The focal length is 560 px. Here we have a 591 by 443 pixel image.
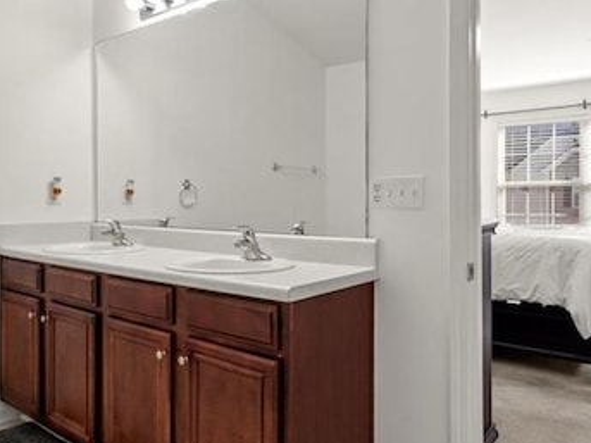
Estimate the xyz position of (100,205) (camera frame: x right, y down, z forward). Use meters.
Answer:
(-1.06, -0.09, 2.98)

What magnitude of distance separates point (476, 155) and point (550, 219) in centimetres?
534

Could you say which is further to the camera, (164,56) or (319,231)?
(164,56)

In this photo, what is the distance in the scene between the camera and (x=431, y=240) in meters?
1.85

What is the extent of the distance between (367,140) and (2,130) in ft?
5.86

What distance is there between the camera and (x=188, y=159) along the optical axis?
2664 mm

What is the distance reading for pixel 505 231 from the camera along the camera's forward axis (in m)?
4.45

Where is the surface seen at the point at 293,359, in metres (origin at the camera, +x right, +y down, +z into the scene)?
(-0.01, 0.38, 1.59)

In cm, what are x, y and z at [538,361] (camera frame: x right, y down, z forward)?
(164, 94, 407)

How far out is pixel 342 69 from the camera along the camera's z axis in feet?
6.78

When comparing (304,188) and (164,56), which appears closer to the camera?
(304,188)

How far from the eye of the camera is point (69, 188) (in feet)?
9.47

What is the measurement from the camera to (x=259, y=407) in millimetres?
1629

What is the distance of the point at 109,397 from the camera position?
210 cm

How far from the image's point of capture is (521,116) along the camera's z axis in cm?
671

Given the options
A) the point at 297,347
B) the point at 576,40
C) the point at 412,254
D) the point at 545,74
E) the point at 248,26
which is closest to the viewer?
the point at 297,347

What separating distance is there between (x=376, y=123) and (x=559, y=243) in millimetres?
2342

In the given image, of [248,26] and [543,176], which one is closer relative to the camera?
[248,26]

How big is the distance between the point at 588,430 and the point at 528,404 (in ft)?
1.14

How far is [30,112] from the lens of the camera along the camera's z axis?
2702 millimetres

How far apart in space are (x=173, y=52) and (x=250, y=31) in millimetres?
502

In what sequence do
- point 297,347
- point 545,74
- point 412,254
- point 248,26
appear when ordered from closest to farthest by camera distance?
point 297,347 → point 412,254 → point 248,26 → point 545,74

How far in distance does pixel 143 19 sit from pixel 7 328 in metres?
1.65
